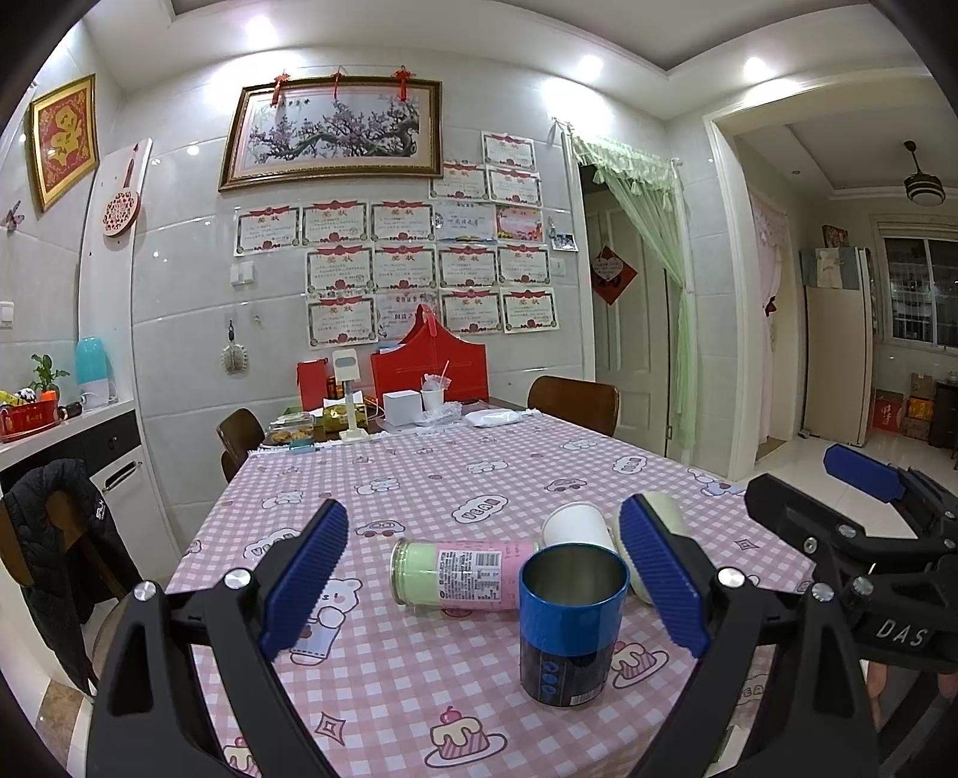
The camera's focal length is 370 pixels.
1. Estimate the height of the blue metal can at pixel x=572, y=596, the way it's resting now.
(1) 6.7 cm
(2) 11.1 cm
2
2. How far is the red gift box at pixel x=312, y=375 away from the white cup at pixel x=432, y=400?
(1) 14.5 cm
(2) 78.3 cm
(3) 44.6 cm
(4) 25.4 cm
3
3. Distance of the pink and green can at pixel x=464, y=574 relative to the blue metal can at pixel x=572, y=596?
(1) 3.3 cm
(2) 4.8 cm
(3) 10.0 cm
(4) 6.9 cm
3
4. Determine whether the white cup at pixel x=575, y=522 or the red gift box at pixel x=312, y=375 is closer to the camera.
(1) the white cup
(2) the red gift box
1
